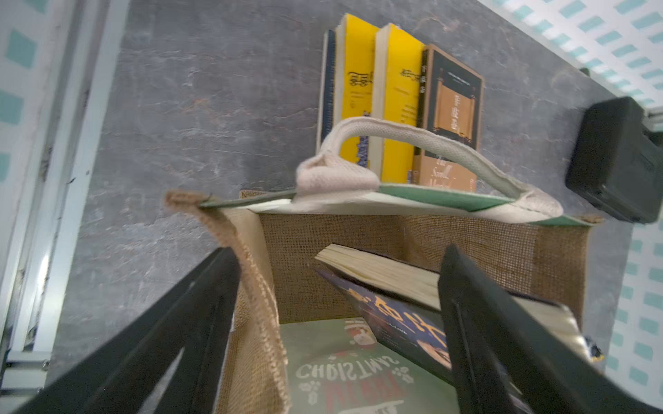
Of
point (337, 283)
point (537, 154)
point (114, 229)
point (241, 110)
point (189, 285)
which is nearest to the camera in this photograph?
point (189, 285)

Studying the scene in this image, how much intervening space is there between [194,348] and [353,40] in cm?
38.5

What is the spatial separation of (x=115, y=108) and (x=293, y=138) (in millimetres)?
224

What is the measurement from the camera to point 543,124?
20.32 inches

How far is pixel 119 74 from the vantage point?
0.296 meters

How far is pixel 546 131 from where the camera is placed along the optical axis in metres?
0.519

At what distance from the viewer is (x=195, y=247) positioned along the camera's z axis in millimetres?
288

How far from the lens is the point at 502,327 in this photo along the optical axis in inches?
2.41

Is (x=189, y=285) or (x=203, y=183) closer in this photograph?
(x=189, y=285)

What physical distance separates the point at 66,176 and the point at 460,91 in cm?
52.0

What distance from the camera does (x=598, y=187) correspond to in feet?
1.623

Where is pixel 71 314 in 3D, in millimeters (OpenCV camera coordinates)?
(-276, 112, 245)

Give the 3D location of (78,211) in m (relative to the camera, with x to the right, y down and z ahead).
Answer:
(-0.289, 0.010, 0.265)

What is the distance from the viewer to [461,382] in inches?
3.16

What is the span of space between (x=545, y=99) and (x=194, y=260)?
2.439 ft

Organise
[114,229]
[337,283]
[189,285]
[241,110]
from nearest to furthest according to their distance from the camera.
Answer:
[189,285]
[337,283]
[114,229]
[241,110]

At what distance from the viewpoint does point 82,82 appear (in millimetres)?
261

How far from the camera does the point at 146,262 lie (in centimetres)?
27.1

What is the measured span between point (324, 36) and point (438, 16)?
214 mm

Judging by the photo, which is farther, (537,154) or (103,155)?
(537,154)

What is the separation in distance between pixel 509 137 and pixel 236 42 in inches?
21.22

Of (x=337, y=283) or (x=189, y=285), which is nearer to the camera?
(x=189, y=285)

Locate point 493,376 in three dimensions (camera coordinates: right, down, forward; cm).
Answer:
(5.1, 5.1, 7.2)
